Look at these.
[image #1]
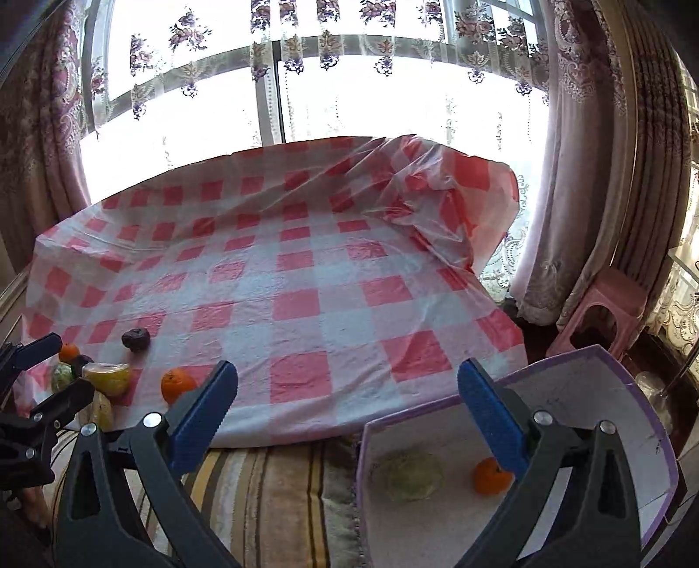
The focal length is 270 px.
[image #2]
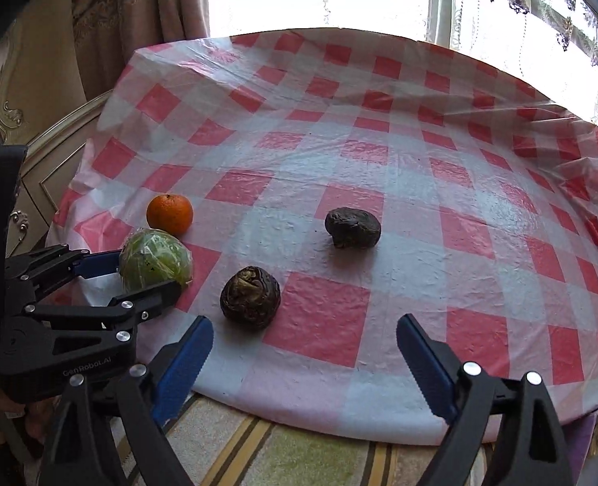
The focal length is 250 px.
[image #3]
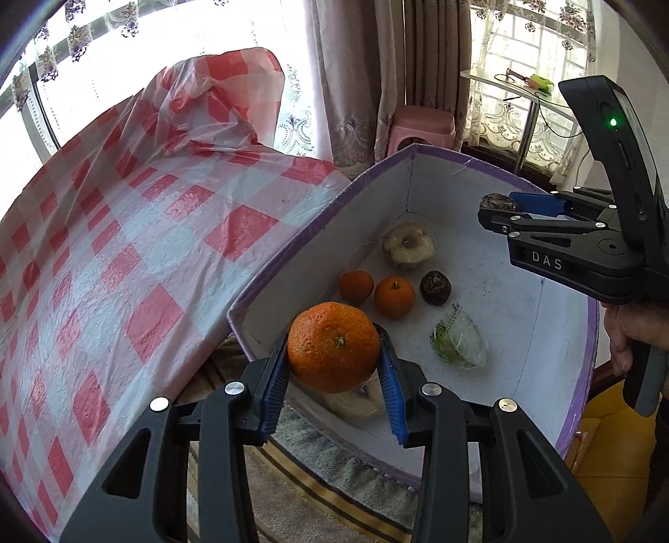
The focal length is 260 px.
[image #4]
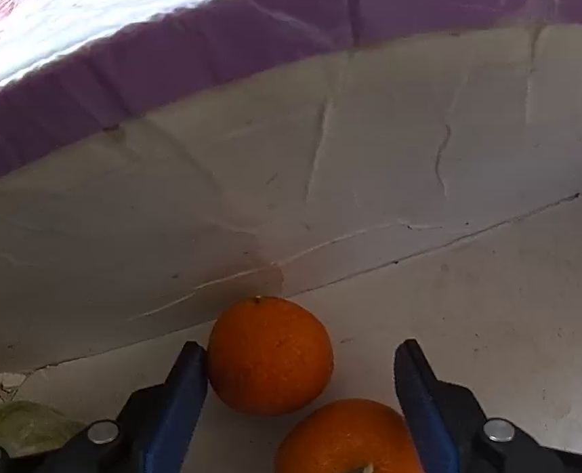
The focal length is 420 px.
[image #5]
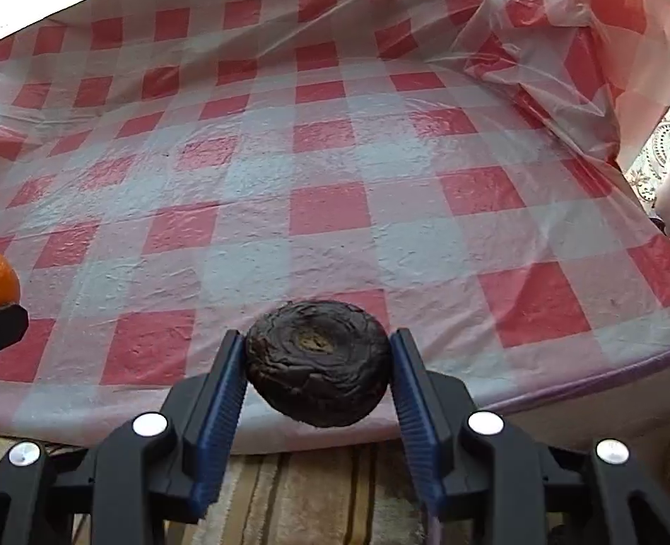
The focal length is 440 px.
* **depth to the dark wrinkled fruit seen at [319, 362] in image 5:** 11.2 cm
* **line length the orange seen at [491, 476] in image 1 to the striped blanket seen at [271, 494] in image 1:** 21.4 cm
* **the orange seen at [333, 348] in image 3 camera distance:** 9.7 cm
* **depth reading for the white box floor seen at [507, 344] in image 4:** 13.2 cm
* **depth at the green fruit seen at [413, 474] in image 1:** 21.6 cm
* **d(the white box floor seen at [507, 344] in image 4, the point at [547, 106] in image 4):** 8.8 cm
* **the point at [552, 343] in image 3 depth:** 22.8 cm
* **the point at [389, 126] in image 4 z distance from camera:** 7.1 cm
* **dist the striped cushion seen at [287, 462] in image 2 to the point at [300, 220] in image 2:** 17.5 cm
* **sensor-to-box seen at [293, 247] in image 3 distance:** 20.1 cm
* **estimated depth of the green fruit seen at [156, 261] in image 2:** 14.7 cm
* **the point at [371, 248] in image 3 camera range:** 33.3 cm
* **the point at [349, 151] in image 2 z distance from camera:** 29.0 cm
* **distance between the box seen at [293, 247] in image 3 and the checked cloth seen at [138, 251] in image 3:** 18.9 cm
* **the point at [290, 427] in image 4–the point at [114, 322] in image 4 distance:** 6.4 cm
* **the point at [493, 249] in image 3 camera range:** 31.8 cm
